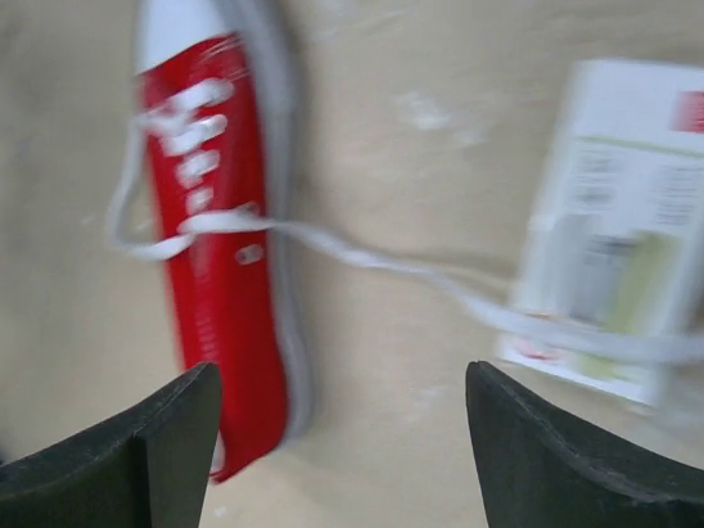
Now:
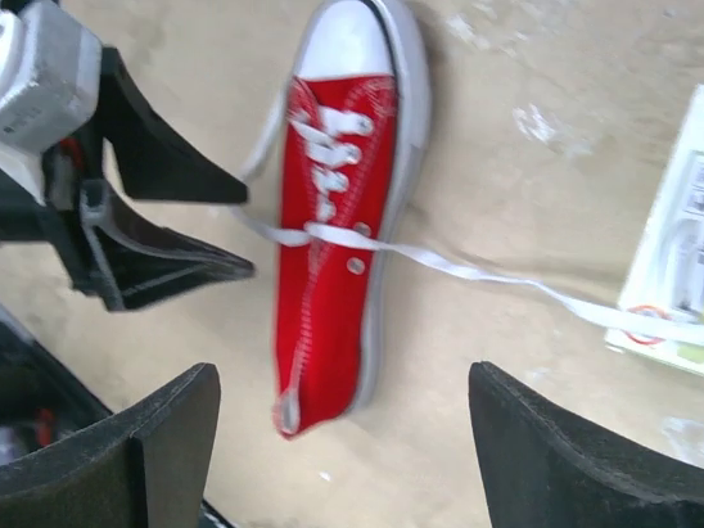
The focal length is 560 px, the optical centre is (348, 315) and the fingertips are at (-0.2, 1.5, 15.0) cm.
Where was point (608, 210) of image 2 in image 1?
[501, 204]
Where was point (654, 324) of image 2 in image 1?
[556, 331]
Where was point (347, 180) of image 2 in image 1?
[214, 154]
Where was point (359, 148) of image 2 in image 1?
[215, 118]
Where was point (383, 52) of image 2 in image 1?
[223, 11]
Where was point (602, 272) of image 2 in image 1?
[497, 265]
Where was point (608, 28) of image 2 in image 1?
[487, 2]
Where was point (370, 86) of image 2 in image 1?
[213, 50]
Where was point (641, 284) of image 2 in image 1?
[533, 289]
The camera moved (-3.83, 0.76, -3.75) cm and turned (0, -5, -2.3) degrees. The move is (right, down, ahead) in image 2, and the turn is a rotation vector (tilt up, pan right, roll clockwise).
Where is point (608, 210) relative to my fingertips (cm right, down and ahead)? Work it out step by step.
In image 1: (501, 204)
Lens distortion: small
Corrected for the turn = (501, 204) rotated by (0, 5, 2.3) degrees = (559, 208)
Disparity in x = 559 − 608 = -49 px
Pixels from centre = 559 − 348 = 211 px
Depth = (focal length × move right − pixels from centre × move ahead) / disparity = (560 × (-3.83) − 211 × (-3.75)) / (-49) = (-2144.8 − (-791.25)) / (-49) = -1353.55 / (-49) = 27.6 cm
Right of the camera = (x − centre x) × depth / focal length = (608 − 348) × 27.6 / 560 = 12.8 cm
Down from the camera = (y − centre y) × depth / focal length = (210 − 315) × 27.6 / 560 = -5.2 cm
From the fingertips = (right, down, depth) − fingertips = (12.8, -5.2, 27.6) − (-0.2, 1.5, 15.0) = (13.0, -6.7, 12.6) cm
Would the fingertips close on that exact spot? no
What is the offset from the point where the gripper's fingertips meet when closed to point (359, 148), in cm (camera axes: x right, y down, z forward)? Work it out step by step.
In image 1: (215, 118)
Lens distortion: small
Corrected for the turn = (215, 118) rotated by (0, 5, 2.3) degrees = (274, 117)
Disparity in x = 274 − 359 = -85 px
Pixels from centre = 274 − 348 = -74 px
Depth = (focal length × move right − pixels from centre × move ahead) / disparity = (560 × (-3.83) − (-74) × (-3.75)) / (-85) = (-2144.8 − 277.5) / (-85) = -2422.3 / (-85) = 28.5 cm
Right of the camera = (x − centre x) × depth / focal length = (359 − 348) × 28.5 / 560 = 0.6 cm
Down from the camera = (y − centre y) × depth / focal length = (148 − 315) × 28.5 / 560 = -8.5 cm
From the fingertips = (right, down, depth) − fingertips = (0.6, -8.5, 28.5) − (-0.2, 1.5, 15.0) = (0.8, -10.0, 13.5) cm
Would the fingertips close on that exact spot? no
